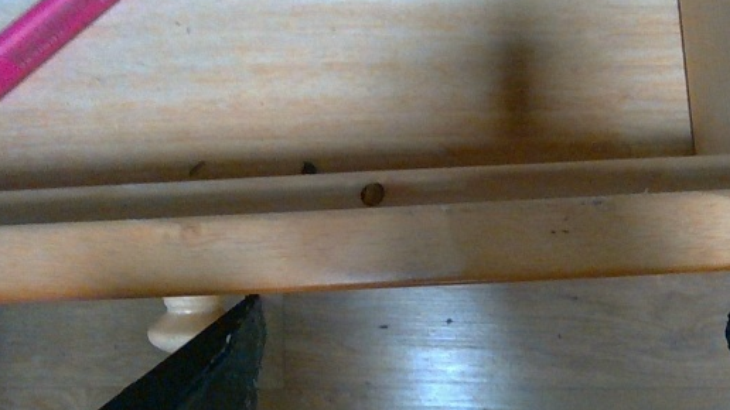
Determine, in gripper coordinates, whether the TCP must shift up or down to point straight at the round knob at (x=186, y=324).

Down.

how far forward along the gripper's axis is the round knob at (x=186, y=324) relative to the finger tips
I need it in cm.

4.3 cm.

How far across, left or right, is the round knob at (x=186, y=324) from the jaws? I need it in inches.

Left by 3.2 in.

